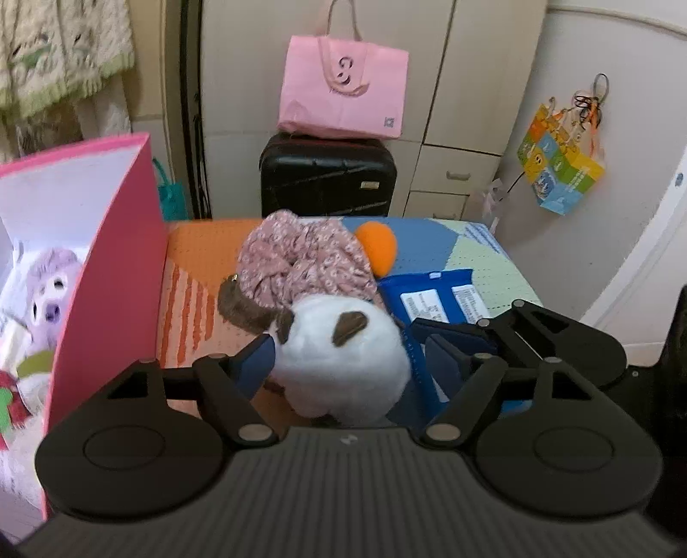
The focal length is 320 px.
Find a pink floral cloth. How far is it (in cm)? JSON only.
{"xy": [301, 262], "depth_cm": 22.4}
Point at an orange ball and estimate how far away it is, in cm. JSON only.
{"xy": [378, 249], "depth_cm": 26.5}
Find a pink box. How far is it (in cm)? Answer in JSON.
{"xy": [107, 266], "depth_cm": 12.5}
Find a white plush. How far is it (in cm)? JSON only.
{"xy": [344, 365], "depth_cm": 14.6}
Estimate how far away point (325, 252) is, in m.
0.239
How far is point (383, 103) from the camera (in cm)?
74.1
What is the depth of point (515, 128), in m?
0.976
